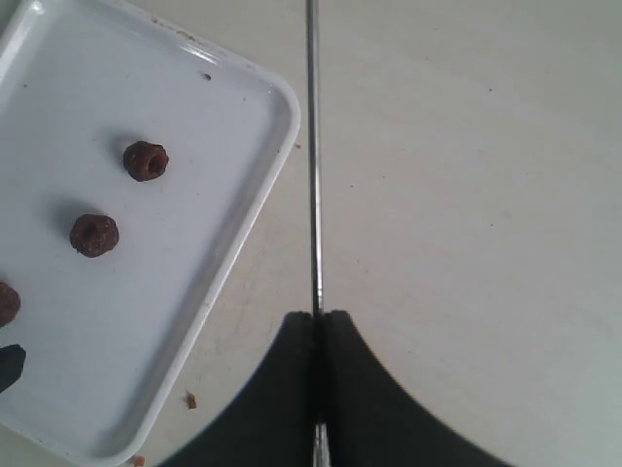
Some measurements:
How far does the camera sit from the tray at (195, 127)?
Answer:
around 12.0 in
please estimate depth for the thin metal skewer at (313, 157)
Answer:
around 12.0 in
Range to the spot at (269, 418)?
Answer:
around 2.9 in
camera to the spot at (207, 189) distance pls
Answer:
around 11.9 in
Guess how far the spot at (440, 54) is from the lens.
Answer:
around 12.2 in
dist the tray at (195, 127) to the thin metal skewer at (313, 157)?
Answer:
around 3.0 in
How far into the scene is the spot at (384, 55), counting from the camera?
Answer:
around 12.2 in
What is the true 3D distance from the spot at (299, 169) to the spot at (353, 197)?
Answer:
around 1.5 in
